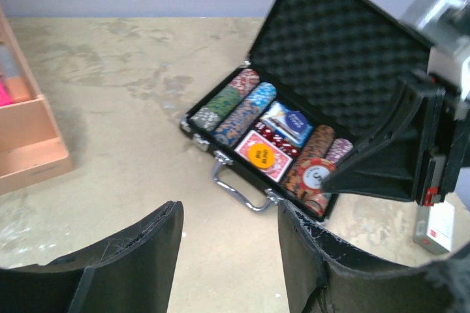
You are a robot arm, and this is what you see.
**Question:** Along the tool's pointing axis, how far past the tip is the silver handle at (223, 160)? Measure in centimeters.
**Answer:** I'd say 22.3 centimeters.

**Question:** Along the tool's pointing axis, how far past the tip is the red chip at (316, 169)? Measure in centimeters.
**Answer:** I'd say 23.2 centimeters.

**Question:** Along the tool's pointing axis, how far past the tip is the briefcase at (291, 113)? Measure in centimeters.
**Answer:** I'd say 35.1 centimeters.

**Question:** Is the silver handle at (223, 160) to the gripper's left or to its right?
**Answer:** left

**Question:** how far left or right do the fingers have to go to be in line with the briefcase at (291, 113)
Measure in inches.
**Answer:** From here, 3.9 inches right.

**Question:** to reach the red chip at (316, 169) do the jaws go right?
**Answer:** yep

